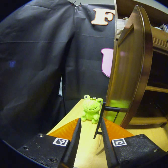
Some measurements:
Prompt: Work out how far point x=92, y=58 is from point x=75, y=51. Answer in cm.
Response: Roughly 18.5 cm.

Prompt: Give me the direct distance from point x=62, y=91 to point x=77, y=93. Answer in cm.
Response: Roughly 17.9 cm in a straight line.

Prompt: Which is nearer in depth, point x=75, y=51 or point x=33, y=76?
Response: Point x=33, y=76, I think.

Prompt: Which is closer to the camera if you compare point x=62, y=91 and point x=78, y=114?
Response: Should be point x=78, y=114.

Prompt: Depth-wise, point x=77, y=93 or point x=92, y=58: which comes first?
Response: Point x=92, y=58.

